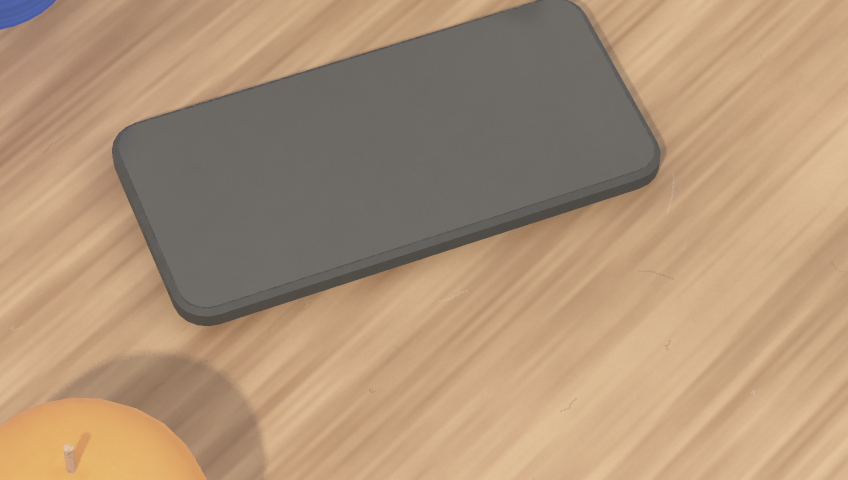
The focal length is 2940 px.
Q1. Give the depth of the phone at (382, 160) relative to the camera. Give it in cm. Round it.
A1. 86 cm.

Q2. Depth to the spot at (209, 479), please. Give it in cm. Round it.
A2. 81 cm.

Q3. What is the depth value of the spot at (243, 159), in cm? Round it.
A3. 86 cm.

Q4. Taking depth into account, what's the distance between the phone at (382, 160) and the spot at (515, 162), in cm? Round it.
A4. 4 cm.

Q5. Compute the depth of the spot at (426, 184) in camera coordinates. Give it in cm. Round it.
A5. 86 cm.

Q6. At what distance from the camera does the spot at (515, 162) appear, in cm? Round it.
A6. 86 cm.

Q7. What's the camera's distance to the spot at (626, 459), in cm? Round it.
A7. 82 cm.

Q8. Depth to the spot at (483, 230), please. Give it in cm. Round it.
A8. 85 cm.

